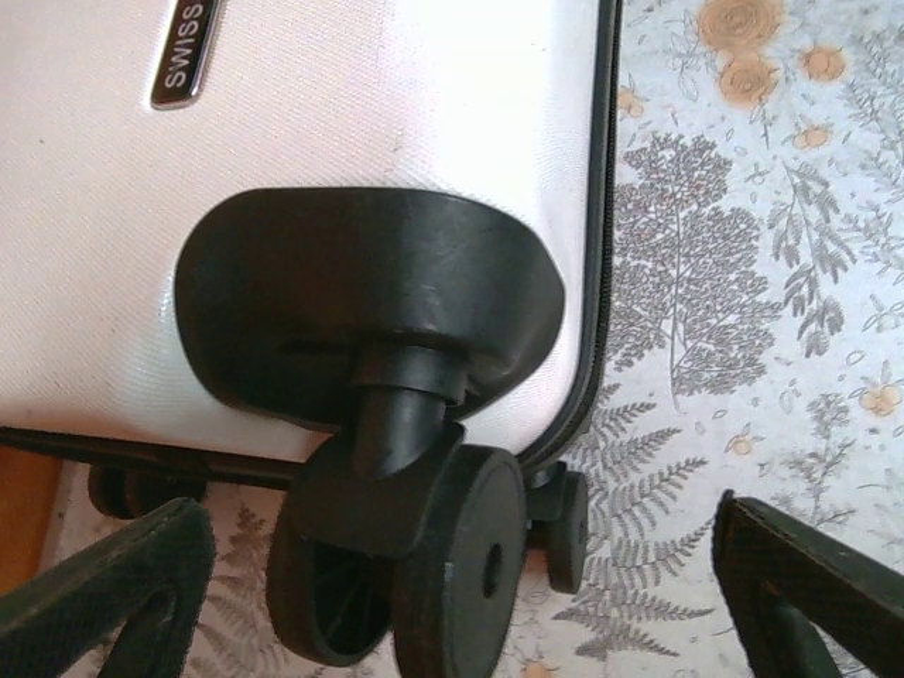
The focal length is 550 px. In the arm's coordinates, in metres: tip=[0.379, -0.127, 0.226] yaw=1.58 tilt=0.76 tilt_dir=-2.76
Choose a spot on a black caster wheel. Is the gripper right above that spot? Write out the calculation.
Black caster wheel: at (438, 565)
Spot straight below the gripper: (468, 525)
Gap right in the picture ≈ -0.004 m
Gap up in the picture ≈ -0.007 m
Picture right, in the arm's axes = (cos(yaw), sin(yaw)) = (cos(1.58), sin(1.58)) = (-0.009, 1.000)
Picture up, in the arm's axes = (-sin(yaw), cos(yaw)) = (-1.000, -0.009)
Move = gap right × picture right + gap up × picture up = -0.004 × (-0.009, 1.000) + (-0.007) × (-1.000, -0.009) = (0.007, -0.004) m
New position = tip + move = (0.379, -0.127) + (0.007, -0.004) = (0.386, -0.131) m
Distance to move = √(0.007² + (-0.004)²) = 0.008 m
Lined up (within 0.02 m)? 0.008 < 0.02, so yes
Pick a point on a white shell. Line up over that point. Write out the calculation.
White shell: at (366, 99)
Spot straight below the gripper: (468, 525)
Gap right in the picture ≈ -0.018 m
Gap up in the picture ≈ 0.084 m
Picture right, in the arm's axes = (cos(yaw), sin(yaw)) = (cos(1.58), sin(1.58)) = (-0.009, 1.000)
Picture up, in the arm's axes = (-sin(yaw), cos(yaw)) = (-1.000, -0.009)
Move = gap right × picture right + gap up × picture up = -0.018 × (-0.009, 1.000) + 0.084 × (-1.000, -0.009) = (-0.084, -0.019) m
New position = tip + move = (0.379, -0.127) + (-0.084, -0.019) = (0.295, -0.146) m
Distance to move = √((-0.084)² + (-0.019)²) = 0.086 m
Lined up already (within 0.02 m)? 0.086 ≥ 0.02, so no
